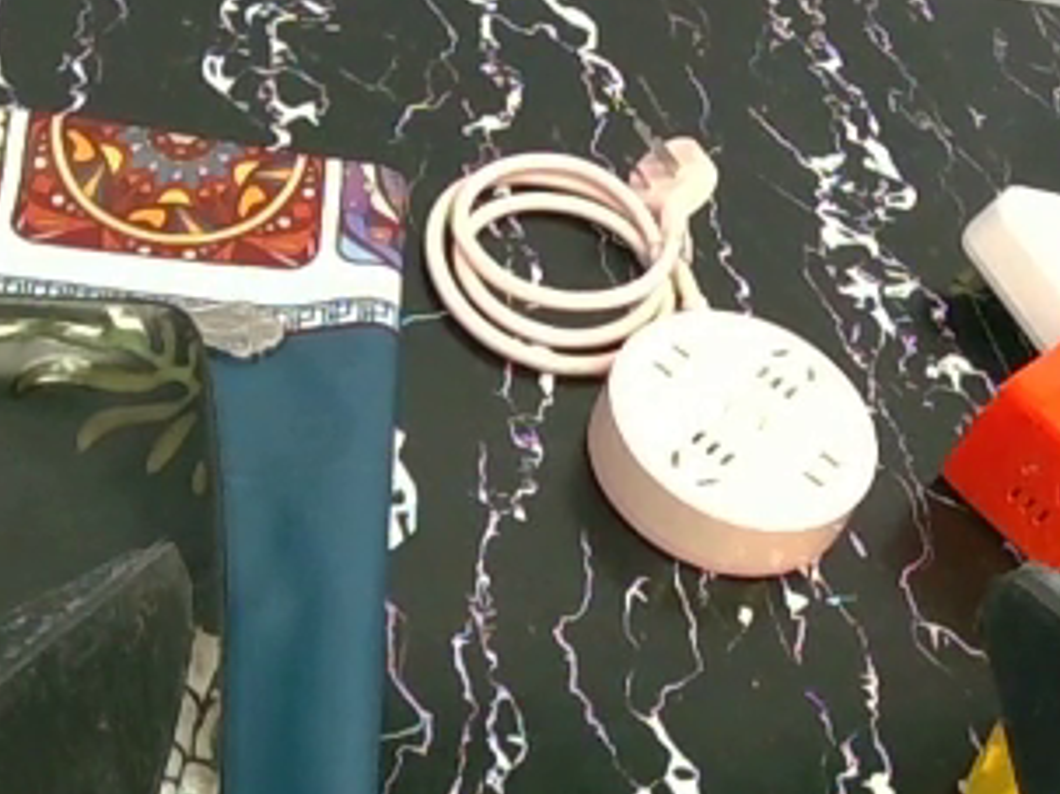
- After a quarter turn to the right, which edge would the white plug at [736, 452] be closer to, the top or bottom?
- Bottom.
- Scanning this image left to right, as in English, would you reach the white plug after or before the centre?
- After.
